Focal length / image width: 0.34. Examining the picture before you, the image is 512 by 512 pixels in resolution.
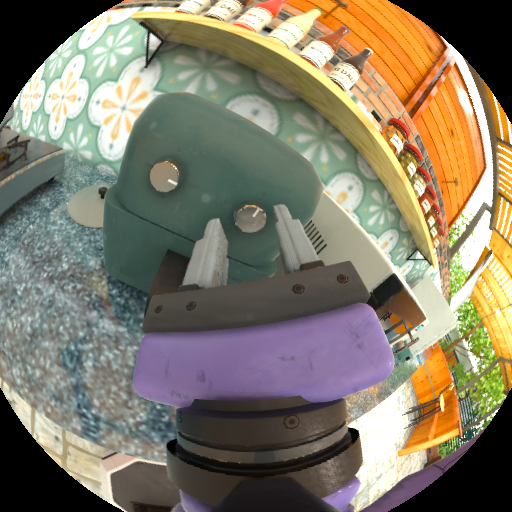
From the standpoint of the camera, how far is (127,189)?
142mm

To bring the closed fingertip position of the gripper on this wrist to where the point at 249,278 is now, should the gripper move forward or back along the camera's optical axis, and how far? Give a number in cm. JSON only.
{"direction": "forward", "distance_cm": 8.0}

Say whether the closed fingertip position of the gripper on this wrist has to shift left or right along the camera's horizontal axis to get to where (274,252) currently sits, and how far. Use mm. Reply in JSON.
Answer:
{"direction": "right", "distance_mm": 30}

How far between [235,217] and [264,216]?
27mm

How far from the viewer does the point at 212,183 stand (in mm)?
147

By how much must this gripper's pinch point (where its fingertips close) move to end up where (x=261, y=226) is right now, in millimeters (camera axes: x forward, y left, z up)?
(14, -11, 1)

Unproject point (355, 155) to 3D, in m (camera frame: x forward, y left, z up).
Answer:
(0.432, -0.323, 0.326)

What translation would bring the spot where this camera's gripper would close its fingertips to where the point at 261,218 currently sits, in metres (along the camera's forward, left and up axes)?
(0.009, -0.011, 0.008)

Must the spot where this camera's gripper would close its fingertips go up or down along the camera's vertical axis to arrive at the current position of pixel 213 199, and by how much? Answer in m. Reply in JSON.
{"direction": "up", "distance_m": 0.027}

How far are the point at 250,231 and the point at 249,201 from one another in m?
0.030

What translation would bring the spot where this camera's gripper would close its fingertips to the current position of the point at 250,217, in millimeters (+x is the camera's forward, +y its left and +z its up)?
(8, -1, 9)

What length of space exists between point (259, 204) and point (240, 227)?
29mm

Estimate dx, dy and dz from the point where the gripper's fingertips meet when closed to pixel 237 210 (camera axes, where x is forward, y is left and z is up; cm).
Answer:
(0.5, 1.1, 1.5)

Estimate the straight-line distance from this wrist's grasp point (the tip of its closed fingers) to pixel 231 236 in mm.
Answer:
42

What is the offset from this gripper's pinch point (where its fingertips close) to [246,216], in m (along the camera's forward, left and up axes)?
(0.007, 0.003, 0.009)

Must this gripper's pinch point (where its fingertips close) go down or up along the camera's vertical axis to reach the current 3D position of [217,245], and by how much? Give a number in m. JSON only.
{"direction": "down", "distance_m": 0.020}

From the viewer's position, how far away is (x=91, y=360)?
0.436 feet

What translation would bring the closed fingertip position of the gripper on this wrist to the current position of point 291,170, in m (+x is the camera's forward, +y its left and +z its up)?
(0.000, -0.040, 0.056)

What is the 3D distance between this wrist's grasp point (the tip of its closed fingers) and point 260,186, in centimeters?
3.9

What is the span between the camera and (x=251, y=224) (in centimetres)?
16.3
